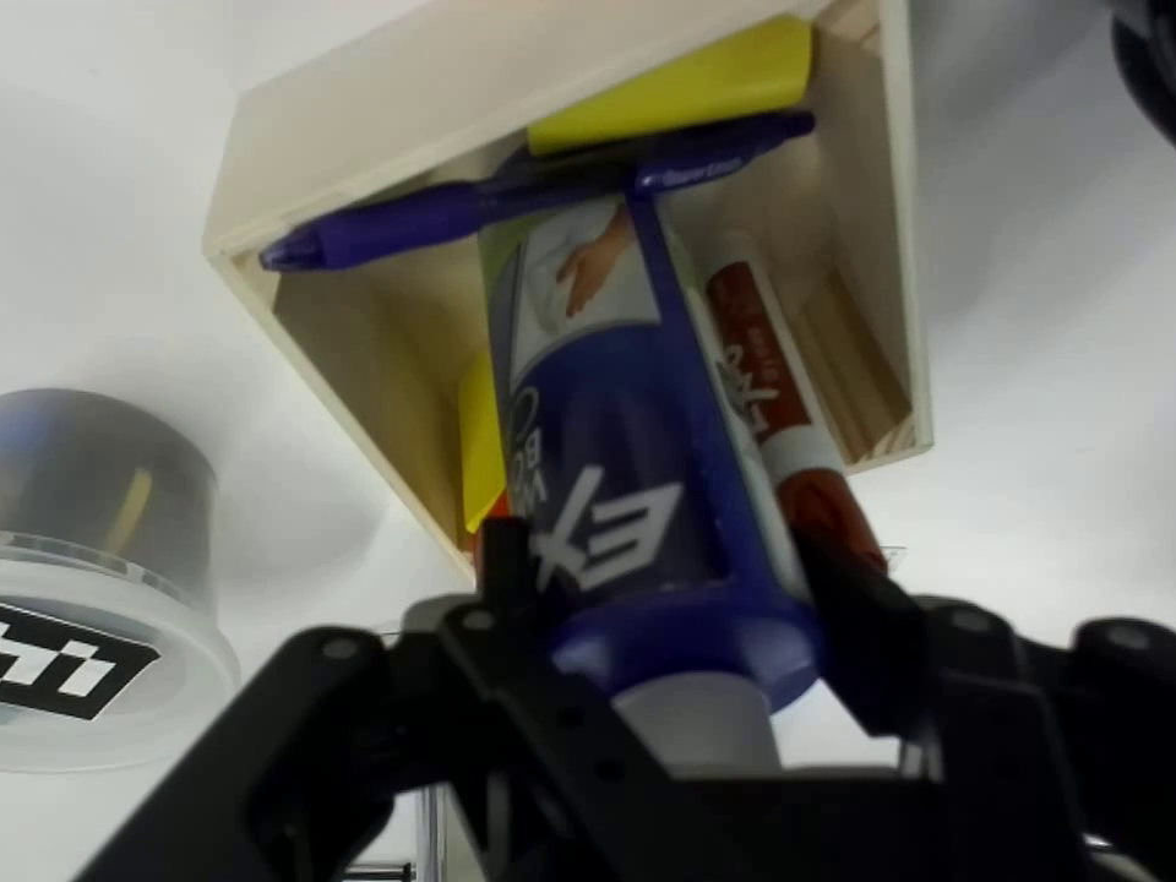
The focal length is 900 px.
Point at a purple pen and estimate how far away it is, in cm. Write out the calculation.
Location: (463, 210)
Endpoints: (264, 250), (815, 118)
Size in the image = sqrt((815 - 264)^2 + (250 - 118)^2) = 567 px
True size ≈ 12.6 cm
Depth = focal length * true size / size in the image = 900 * 12.6 / 567 = 20.0 cm
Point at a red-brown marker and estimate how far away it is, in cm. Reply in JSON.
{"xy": [768, 379], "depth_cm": 20.3}
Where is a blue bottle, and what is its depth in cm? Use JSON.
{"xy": [609, 466], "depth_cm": 15.4}
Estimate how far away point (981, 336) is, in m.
0.285
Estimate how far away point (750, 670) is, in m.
0.139
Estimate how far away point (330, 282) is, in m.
0.210
